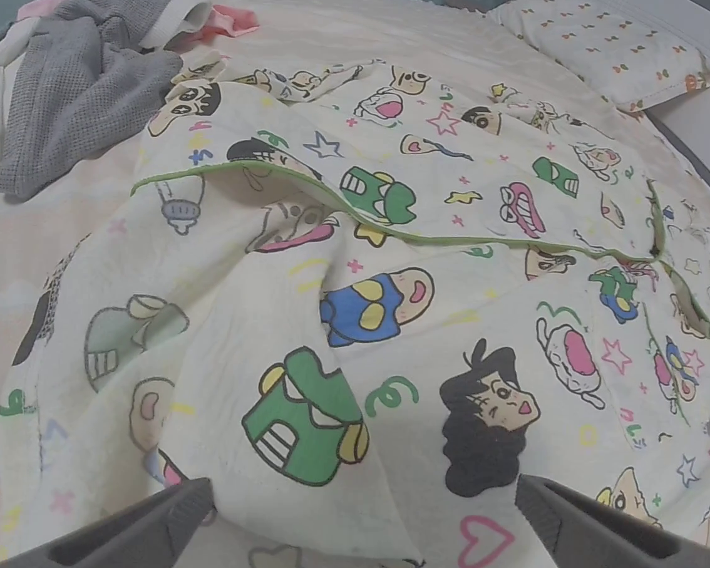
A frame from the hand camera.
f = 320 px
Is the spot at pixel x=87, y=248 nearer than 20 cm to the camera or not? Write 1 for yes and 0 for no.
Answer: 1
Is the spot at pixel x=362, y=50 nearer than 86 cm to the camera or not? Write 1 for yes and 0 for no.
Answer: 1
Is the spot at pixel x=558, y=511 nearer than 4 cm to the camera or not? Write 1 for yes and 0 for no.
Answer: 0
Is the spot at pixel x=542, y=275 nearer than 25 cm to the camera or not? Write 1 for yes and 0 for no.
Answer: 1
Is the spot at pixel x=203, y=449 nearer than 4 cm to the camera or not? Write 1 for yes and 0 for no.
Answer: 0
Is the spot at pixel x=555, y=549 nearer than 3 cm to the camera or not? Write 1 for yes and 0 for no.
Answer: 0
